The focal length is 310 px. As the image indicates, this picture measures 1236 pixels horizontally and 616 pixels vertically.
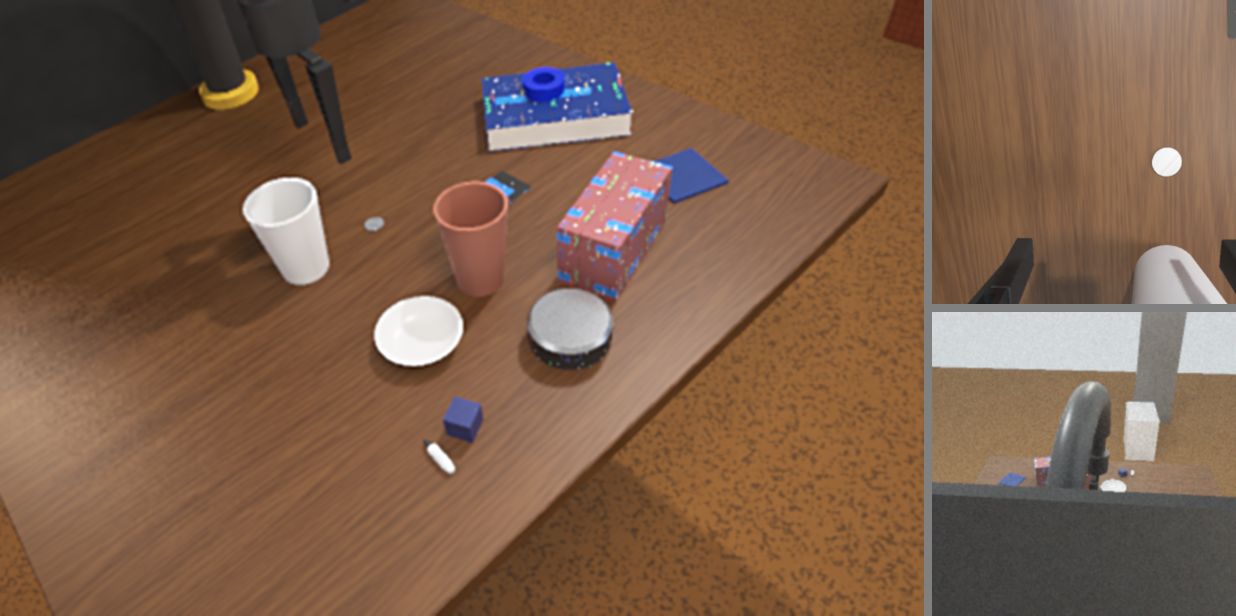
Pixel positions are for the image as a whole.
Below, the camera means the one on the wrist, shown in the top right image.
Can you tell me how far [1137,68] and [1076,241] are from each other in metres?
0.15

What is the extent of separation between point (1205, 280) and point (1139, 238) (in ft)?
0.22

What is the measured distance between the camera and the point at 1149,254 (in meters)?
0.26

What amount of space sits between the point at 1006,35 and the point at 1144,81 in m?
0.11

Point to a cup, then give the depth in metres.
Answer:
(1175, 289), 0.198 metres

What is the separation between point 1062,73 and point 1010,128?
0.205 feet

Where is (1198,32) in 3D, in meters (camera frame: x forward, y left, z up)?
(0.234, -0.086, 0.091)

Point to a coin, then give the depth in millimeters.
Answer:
(1166, 161), 254 millimeters

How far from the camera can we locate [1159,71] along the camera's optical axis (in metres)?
0.24

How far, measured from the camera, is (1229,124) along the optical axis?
0.24m

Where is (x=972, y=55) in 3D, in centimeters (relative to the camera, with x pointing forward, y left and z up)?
(25.2, 8.8, 7.6)

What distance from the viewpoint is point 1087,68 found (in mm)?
246

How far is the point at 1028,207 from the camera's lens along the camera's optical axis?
0.899 feet

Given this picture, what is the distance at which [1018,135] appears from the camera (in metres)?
0.26

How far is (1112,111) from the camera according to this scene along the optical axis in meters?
0.25

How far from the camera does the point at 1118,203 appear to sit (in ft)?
0.87
